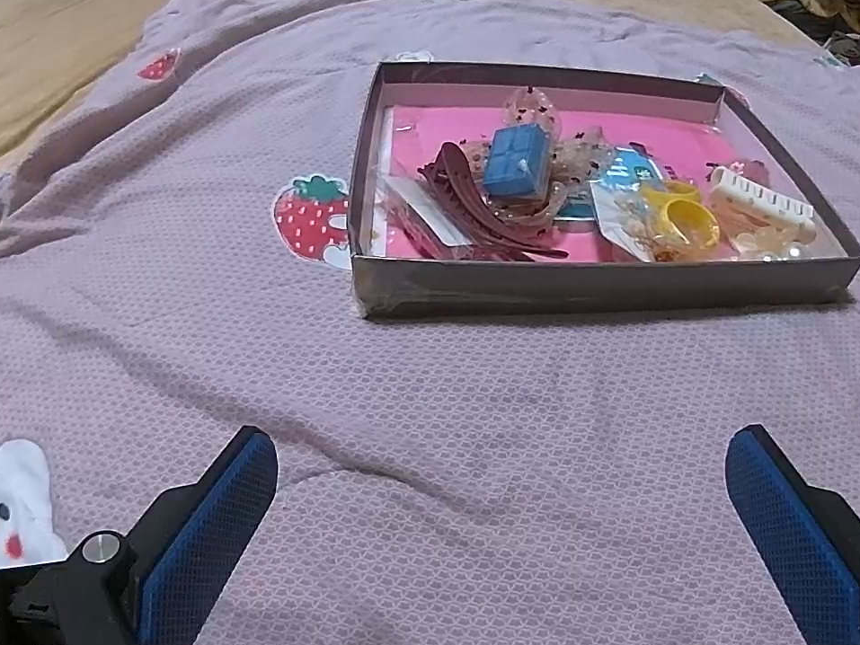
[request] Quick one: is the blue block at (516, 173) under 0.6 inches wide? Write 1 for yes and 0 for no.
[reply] 0
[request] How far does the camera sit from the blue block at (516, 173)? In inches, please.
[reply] Around 11.8 inches.
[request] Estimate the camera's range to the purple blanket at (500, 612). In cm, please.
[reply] It's roughly 17.3 centimeters from the lens.
